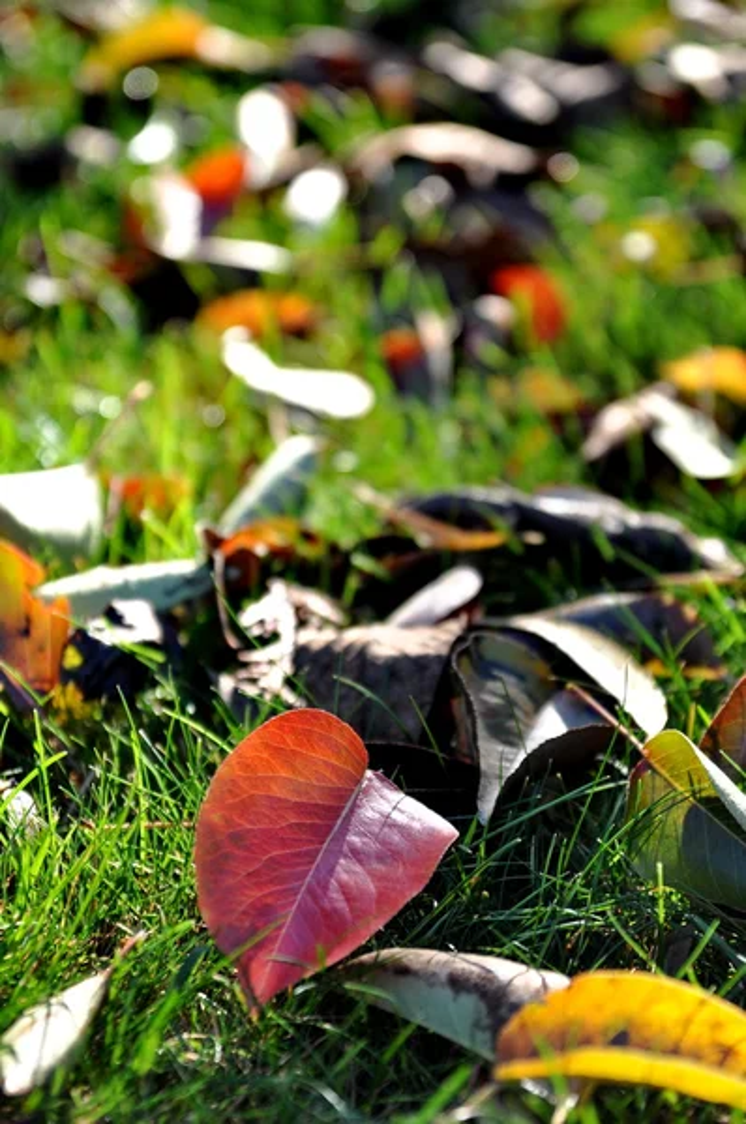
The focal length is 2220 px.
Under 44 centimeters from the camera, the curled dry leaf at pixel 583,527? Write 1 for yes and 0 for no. 0
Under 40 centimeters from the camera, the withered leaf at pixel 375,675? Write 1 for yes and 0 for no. 0
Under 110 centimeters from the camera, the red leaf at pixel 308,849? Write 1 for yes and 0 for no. 1
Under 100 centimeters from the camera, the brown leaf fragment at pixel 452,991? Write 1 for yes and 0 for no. 1
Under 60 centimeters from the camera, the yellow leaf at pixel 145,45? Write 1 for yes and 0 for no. 0
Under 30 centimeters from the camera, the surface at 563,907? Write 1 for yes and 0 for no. 0
